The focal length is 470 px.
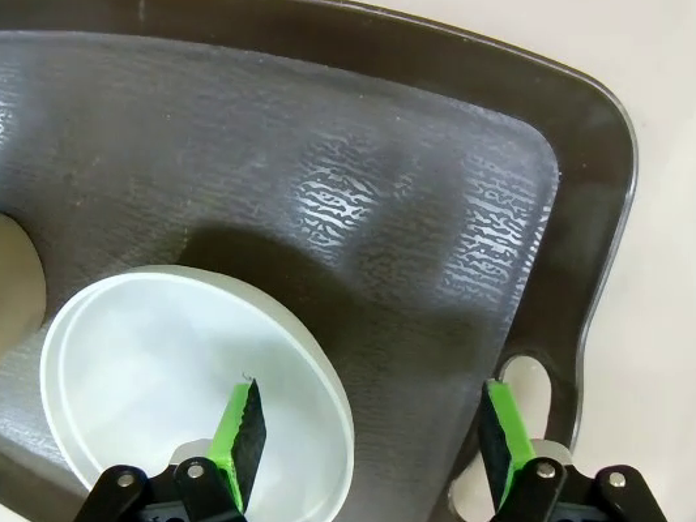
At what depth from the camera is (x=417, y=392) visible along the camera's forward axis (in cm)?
18.8

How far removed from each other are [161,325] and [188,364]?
19 millimetres

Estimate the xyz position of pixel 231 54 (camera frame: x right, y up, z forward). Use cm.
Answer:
(-4.4, 7.7, 16.2)

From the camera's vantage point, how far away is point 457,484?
0.197m

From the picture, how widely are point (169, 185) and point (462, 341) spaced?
131mm

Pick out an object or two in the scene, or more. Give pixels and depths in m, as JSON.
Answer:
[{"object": "bowl", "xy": [162, 356], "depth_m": 0.160}]

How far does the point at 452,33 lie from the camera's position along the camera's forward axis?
13.0 centimetres

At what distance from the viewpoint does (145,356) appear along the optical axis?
6.26 inches

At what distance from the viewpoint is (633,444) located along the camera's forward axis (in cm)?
19.0

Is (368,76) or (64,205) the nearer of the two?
(368,76)

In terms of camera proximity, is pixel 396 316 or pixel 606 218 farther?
pixel 396 316

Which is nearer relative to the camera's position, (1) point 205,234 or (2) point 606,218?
(2) point 606,218

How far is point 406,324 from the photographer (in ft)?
0.594

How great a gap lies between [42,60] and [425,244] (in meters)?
0.186

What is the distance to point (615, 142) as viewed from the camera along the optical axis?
13.7 centimetres

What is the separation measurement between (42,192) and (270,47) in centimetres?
12.2

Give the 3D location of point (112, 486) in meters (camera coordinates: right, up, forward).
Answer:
(-0.053, -0.049, 0.088)

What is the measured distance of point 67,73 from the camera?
0.169m
